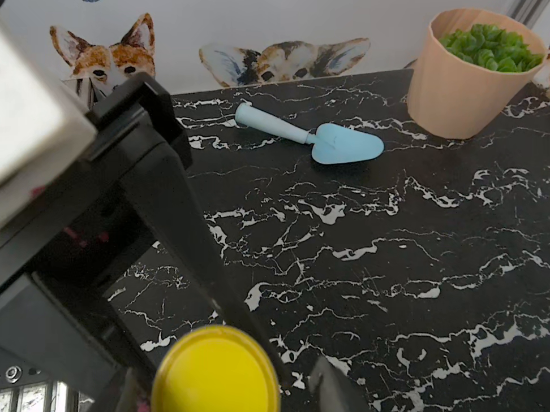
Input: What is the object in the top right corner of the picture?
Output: It is a green plant in a peach-coloured pot.
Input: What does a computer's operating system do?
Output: It manages the computer's hardware and lets other programs run on it.
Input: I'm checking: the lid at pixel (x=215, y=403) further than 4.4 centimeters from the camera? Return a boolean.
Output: True
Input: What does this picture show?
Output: A black gripper holds something with a round yellow top over a black surface with white marbling, where a light blue trowel and a potted green plant sit in front of a wall with animal pictures.
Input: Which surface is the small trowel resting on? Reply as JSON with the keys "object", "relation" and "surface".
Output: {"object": "trowel", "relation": "on", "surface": "black marbled surface"}
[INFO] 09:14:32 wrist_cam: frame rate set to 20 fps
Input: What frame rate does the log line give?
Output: 20 fps
